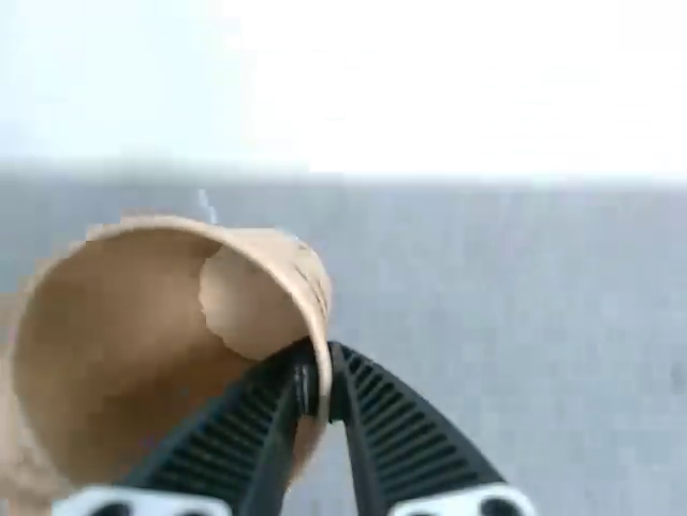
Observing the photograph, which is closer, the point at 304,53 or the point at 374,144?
the point at 304,53

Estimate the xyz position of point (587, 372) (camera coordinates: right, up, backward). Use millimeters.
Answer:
(195, -95, -406)

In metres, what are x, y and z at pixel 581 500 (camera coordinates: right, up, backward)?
(0.164, -0.175, -0.351)

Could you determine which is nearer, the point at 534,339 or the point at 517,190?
the point at 534,339

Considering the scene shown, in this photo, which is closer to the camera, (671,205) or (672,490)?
(672,490)

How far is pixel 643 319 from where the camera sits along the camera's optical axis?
0.432 metres

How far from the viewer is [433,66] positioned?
0.415m

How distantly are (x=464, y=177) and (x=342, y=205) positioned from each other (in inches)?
5.27

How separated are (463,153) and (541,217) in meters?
0.102

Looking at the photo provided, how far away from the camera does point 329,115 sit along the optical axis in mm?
460

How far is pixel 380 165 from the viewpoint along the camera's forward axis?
51.0cm

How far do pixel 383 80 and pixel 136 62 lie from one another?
0.214m

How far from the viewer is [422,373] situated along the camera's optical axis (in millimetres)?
405

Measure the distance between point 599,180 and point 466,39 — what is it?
22.8cm

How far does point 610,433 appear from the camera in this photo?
0.378m

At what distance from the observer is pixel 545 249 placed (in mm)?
470

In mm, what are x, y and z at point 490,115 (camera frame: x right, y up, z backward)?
(127, 134, -456)

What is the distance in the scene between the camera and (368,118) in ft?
1.514

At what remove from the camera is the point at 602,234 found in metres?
0.480

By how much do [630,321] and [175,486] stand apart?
1.468ft
